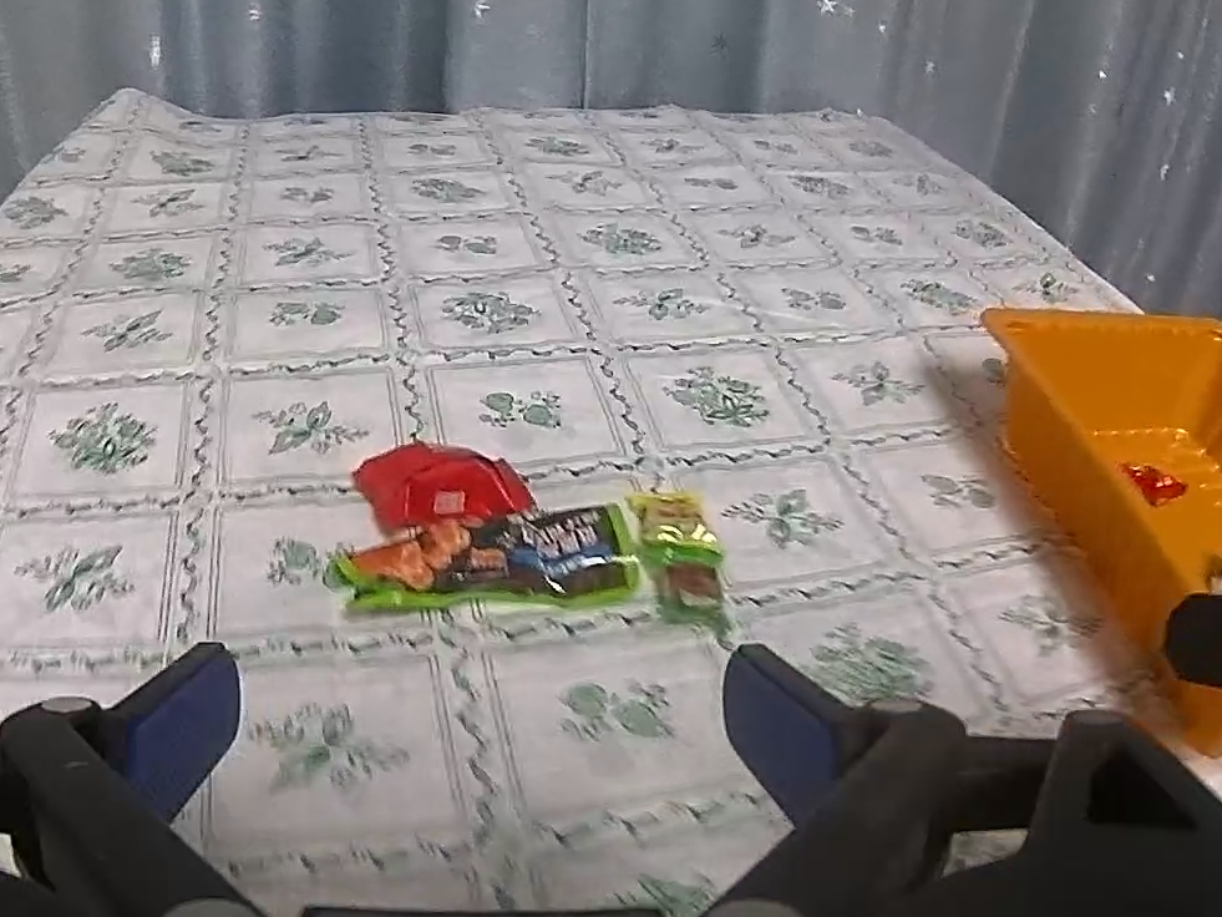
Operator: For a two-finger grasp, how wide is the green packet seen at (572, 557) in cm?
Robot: 3.0 cm
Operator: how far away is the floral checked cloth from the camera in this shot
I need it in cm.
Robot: 43.5 cm
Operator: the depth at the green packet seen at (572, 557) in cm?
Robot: 35.3 cm
